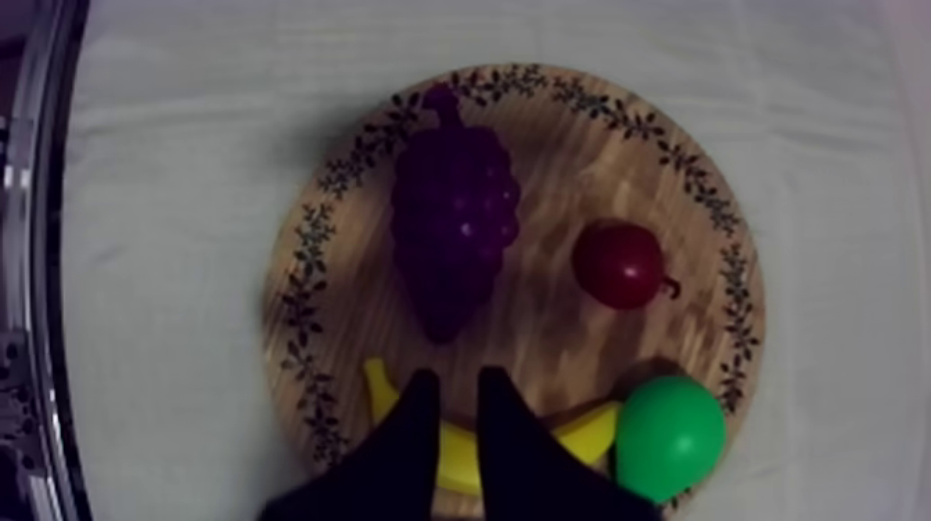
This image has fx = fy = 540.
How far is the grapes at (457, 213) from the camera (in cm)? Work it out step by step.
True size ~ 6.3 cm
Endpoints: (392, 213), (516, 213)
Size in the image = 516 - 392 = 124 px
Depth = focal length * true size / size in the image = 540 * 6.3 / 124 = 27.4 cm
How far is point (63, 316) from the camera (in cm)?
26.3
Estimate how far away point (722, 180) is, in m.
0.339
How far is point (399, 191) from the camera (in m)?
0.272
